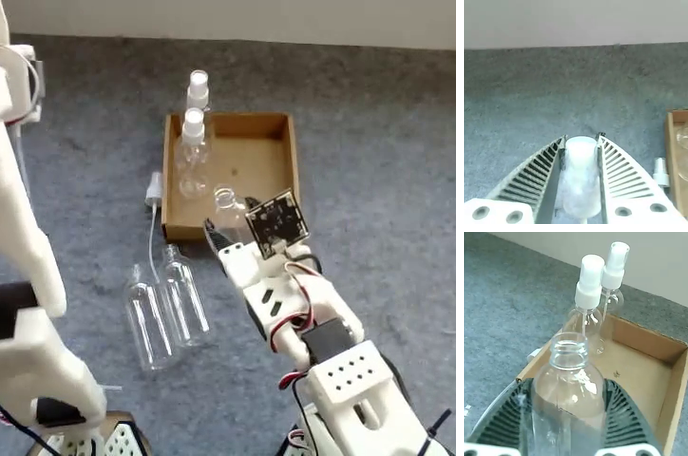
<question>quick q: point (574, 328) under 0.1 meters from the cam? Return JSON.</question>
<answer>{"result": false}</answer>
<question>Determine the distance from point (574, 328) to point (645, 398). (in m) A rough figure will do. Return JSON.</question>
<answer>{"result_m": 0.12}</answer>
<question>Please tell me the depth of point (643, 308) as seen from the camera. (in m) A rough figure will do. Return JSON.</question>
<answer>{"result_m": 0.38}</answer>
<question>Is it the case that point (577, 263) lies farther from the camera than point (645, 398)? Return JSON.</question>
<answer>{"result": true}</answer>
<question>How far into the scene is point (467, 363), counting from the camera? (in m) A rough figure will do. Return JSON.</question>
<answer>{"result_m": 0.27}</answer>
<question>I'd like to know the distance between point (660, 407) and point (519, 287). (in m) A rough figure will do. Return JSON.</question>
<answer>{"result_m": 0.31}</answer>
<question>I need the depth offset of point (519, 287) relative to point (660, 407), please. (in m) A rough figure will do. Return JSON.</question>
<answer>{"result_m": 0.15}</answer>
